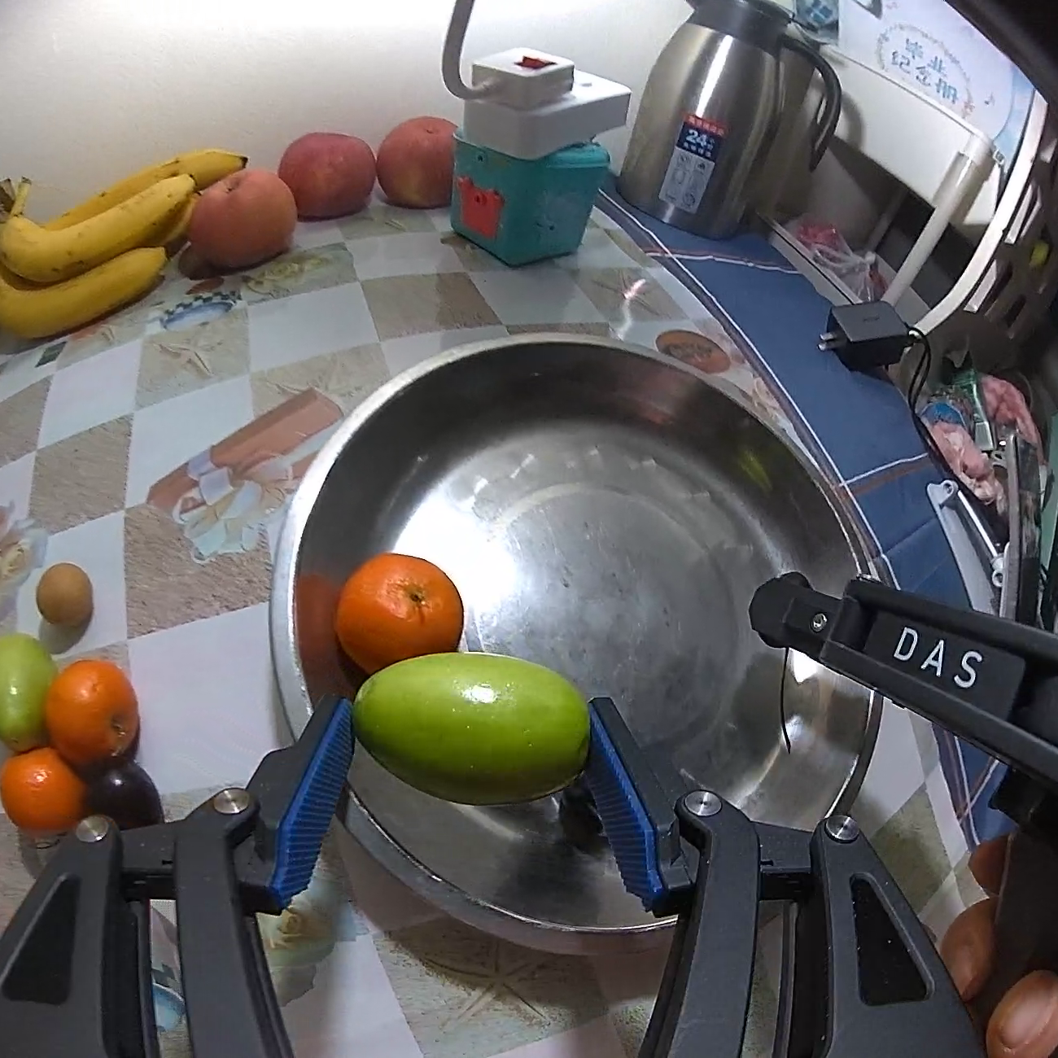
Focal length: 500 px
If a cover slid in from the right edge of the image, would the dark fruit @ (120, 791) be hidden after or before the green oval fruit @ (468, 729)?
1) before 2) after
2)
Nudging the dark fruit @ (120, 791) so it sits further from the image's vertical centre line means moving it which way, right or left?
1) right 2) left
2)
